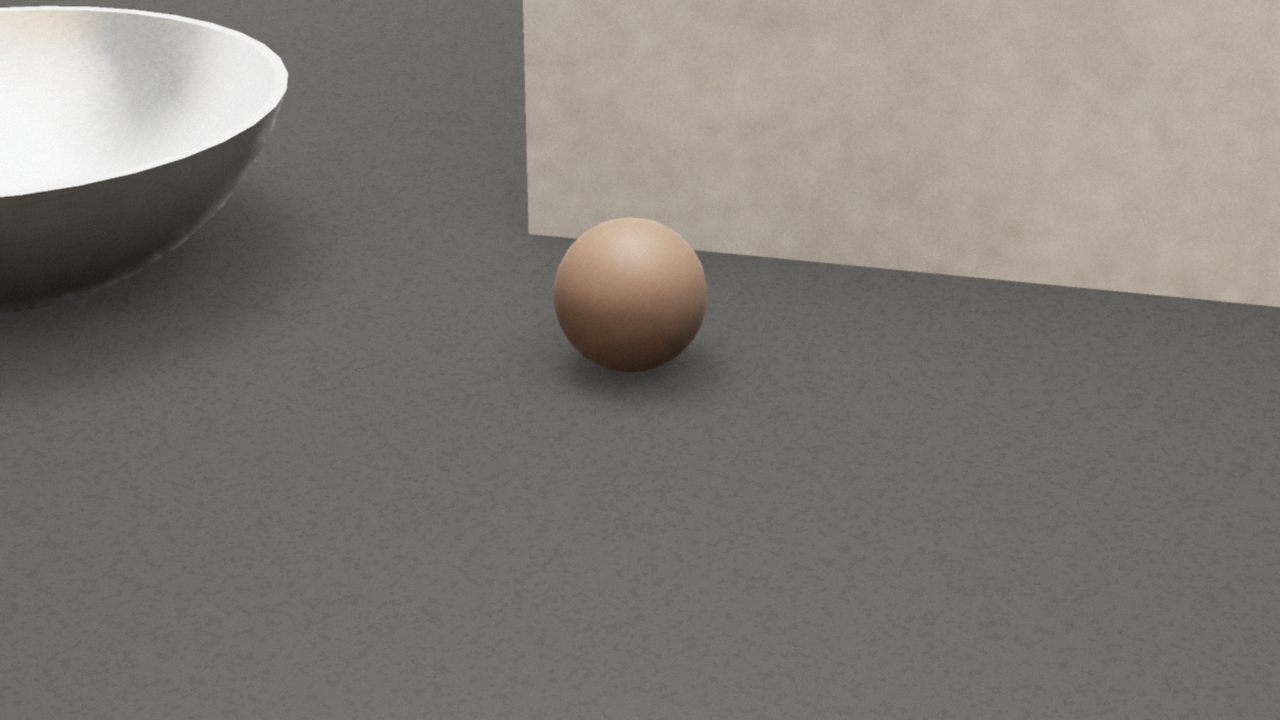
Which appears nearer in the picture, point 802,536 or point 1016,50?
point 802,536

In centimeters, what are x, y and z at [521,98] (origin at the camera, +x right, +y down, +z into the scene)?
(-3.8, -8.5, 71.8)

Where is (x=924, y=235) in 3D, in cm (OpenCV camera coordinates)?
(7.5, -3.3, 58.3)

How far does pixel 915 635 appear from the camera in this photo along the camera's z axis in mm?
427

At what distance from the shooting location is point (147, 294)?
0.576 meters

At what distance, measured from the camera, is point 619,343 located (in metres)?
0.515

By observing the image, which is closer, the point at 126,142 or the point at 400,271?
the point at 400,271

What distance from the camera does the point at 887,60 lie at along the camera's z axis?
0.566m

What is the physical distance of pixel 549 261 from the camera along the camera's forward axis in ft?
1.952

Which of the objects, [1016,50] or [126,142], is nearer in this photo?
[1016,50]

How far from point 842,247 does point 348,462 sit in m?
0.163

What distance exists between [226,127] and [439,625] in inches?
9.04

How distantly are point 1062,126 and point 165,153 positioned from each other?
0.818 feet

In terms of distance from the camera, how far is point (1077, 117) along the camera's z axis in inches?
22.04

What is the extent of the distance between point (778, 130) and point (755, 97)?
0.011 m

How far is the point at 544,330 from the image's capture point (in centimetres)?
55.5

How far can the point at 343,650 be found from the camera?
1.386 ft

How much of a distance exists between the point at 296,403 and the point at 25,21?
193 millimetres

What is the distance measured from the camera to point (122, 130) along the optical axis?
63.7 cm

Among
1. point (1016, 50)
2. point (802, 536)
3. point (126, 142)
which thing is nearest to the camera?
point (802, 536)

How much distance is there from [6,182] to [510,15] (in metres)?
0.229

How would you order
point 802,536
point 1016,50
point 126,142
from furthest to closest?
point 126,142 → point 1016,50 → point 802,536

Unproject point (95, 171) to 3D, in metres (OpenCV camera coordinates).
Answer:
(-0.155, -0.054, 0.633)
